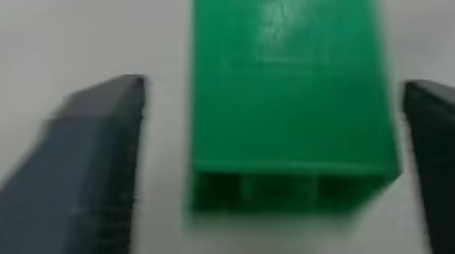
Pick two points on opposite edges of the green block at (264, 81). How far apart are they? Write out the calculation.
Physical span ≈ 2.9 cm
Endpoints: (192, 81), (386, 81)
Apparent span = 386 - 192 = 194 px
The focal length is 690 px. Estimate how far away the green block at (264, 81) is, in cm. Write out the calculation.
Distance from the camera = focal length · physical span / apparent span = 690 · 2.9 / 194 = 10.3 cm
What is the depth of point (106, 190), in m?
0.073
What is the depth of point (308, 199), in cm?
10.2
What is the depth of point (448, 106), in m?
0.092
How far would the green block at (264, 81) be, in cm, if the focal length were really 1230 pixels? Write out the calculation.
Distance from the camera = focal length · physical span / apparent span = 1230 · 2.9 / 194 = 18.4 cm
